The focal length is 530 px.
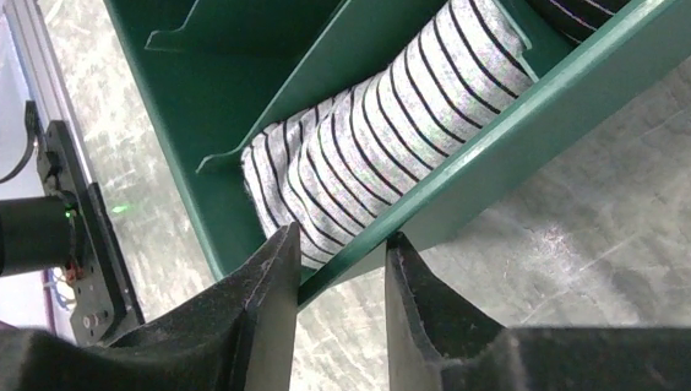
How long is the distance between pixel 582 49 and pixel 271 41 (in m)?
0.162

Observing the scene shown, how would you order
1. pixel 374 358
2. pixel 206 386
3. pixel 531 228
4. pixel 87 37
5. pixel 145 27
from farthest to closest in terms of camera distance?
pixel 87 37 → pixel 374 358 → pixel 145 27 → pixel 531 228 → pixel 206 386

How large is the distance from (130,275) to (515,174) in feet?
1.142

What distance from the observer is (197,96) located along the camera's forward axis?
208 mm

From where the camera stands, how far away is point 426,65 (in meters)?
0.144

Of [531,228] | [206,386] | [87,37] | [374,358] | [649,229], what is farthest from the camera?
[87,37]

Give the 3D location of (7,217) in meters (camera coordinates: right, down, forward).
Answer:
(-0.264, 0.017, 0.423)

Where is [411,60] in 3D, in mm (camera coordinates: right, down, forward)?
(19, -39, 150)

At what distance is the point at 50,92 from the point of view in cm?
51.4

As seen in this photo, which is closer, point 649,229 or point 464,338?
point 464,338

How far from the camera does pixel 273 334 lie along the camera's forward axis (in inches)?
3.82

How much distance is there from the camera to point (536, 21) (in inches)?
5.04

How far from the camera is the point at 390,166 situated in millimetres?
154

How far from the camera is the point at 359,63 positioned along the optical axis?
172 millimetres

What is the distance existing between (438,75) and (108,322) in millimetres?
385

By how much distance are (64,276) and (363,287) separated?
38.7 cm

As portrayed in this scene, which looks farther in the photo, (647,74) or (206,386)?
(647,74)

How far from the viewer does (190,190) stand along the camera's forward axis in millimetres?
185

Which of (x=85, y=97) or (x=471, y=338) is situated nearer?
(x=471, y=338)

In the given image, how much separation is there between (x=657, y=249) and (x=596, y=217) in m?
0.020

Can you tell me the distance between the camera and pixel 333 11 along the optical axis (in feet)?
0.771

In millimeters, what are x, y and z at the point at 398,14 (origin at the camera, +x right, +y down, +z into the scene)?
(16, -56, 160)

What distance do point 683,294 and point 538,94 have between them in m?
0.095
